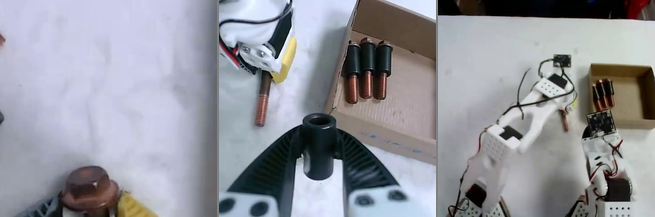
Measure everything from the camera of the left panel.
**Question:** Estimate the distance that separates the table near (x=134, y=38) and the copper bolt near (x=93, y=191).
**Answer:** around 2.4 inches

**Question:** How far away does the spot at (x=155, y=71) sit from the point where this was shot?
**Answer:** around 5.1 inches

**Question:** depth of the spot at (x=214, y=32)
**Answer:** around 5.1 inches

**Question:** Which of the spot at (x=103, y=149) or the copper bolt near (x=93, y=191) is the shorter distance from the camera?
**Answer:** the copper bolt near (x=93, y=191)

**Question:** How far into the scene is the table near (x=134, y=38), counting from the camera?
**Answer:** around 4.9 inches

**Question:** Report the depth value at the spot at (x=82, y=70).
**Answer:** around 4.9 inches

